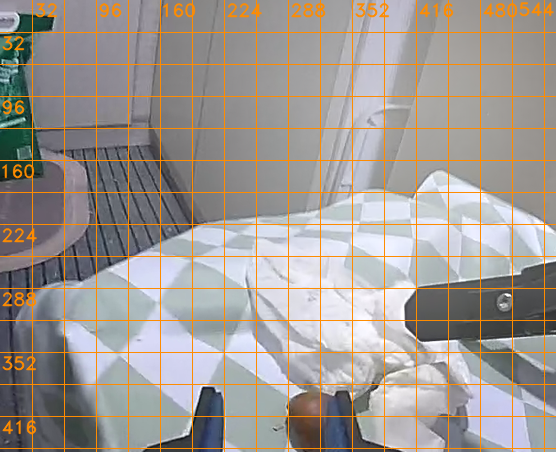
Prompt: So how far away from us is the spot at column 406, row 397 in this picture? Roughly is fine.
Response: about 6 inches

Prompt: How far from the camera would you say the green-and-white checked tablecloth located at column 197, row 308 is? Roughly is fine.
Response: about 7 inches

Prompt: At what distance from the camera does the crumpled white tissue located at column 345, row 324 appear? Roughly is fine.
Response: about 7 inches

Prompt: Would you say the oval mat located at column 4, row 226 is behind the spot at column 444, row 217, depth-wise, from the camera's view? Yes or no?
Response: yes

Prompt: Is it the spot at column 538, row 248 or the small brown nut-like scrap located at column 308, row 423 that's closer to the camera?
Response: the small brown nut-like scrap located at column 308, row 423

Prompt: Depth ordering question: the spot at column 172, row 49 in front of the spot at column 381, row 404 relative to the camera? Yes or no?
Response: no

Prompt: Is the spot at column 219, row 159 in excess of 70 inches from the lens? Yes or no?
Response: no

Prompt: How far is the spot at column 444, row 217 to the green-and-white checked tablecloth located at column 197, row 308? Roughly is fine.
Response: about 6 inches

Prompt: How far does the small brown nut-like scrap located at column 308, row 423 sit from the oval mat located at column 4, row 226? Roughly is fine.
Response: about 39 inches

